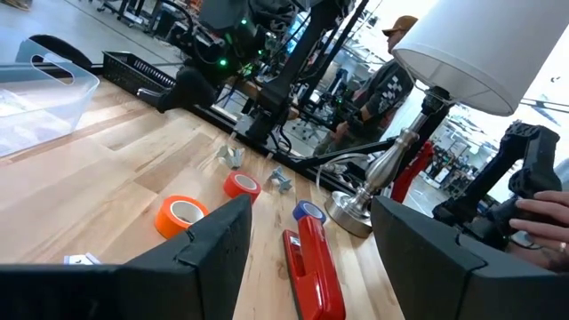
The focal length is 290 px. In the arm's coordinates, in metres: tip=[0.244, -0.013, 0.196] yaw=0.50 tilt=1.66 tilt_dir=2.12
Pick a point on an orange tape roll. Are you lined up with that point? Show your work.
Orange tape roll: at (182, 210)
Going straight down, the gripper lands: below the picture
Gap right in the picture: about -0.069 m
Gap up in the picture: about 0.236 m
Picture right, in the arm's axes = (cos(yaw), sin(yaw)) = (cos(0.50), sin(0.50)) = (0.878, 0.479)
Picture up, in the arm's axes = (-sin(yaw), cos(yaw)) = (-0.479, 0.878)
Move = gap right * picture right + gap up * picture up = -0.069 * (0.878, 0.479) + 0.236 * (-0.479, 0.878) = (-0.174, 0.174) m
New position = tip + move = (0.244, -0.013) + (-0.174, 0.174) = (0.070, 0.161) m
Distance to move = sqrt((-0.174)^2 + 0.174^2) = 0.246 m
Lined up (within 0.02 m)? 0.246 >= 0.02, so no
